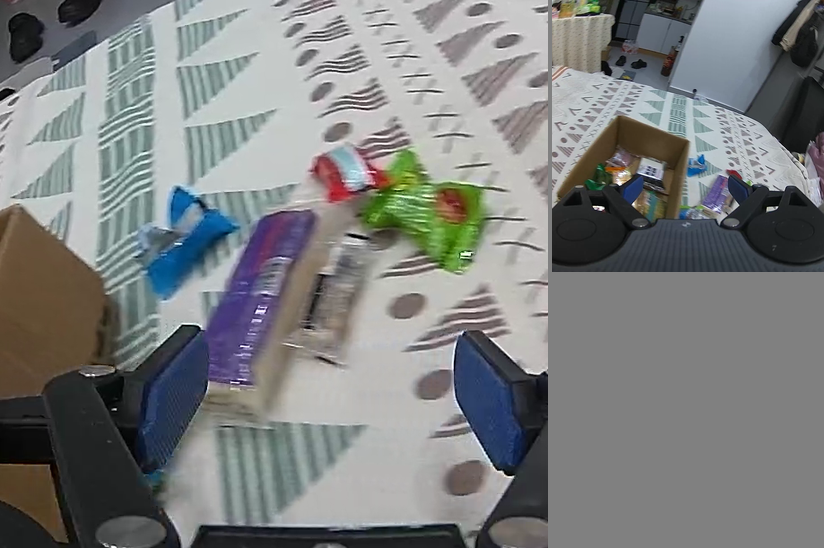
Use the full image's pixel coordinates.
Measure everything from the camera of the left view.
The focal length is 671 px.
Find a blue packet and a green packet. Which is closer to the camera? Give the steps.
Blue packet: pixel (186, 240), depth: about 38.0 cm
Green packet: pixel (432, 217), depth: about 32.0 cm
Depths: 32.0 < 38.0
Answer: green packet
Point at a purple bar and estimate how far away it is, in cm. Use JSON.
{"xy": [262, 299], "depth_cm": 31.6}
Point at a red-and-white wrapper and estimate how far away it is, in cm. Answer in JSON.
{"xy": [347, 169], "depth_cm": 34.4}
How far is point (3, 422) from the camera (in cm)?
8.1
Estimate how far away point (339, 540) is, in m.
0.057
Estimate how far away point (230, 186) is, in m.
0.426
